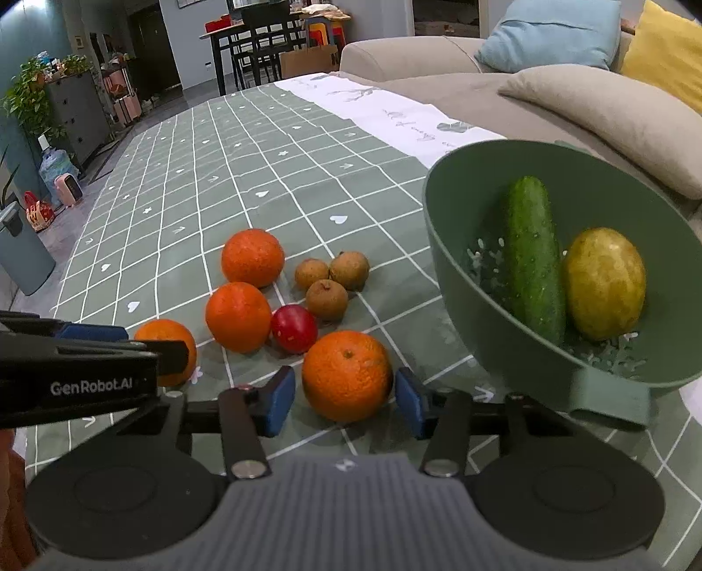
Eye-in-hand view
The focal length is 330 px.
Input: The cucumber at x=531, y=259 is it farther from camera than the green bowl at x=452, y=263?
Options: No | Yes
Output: Yes
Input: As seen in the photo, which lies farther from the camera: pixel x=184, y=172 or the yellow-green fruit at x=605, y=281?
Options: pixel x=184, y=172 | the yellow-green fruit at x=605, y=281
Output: pixel x=184, y=172
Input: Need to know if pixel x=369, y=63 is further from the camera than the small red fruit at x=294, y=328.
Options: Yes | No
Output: Yes
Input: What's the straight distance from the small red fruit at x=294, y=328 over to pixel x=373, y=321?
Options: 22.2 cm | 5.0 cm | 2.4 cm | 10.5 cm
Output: 5.0 cm
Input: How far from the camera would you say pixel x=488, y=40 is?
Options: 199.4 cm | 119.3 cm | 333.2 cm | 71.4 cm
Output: 71.4 cm
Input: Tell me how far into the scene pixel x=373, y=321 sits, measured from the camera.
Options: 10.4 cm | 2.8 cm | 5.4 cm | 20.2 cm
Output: 20.2 cm
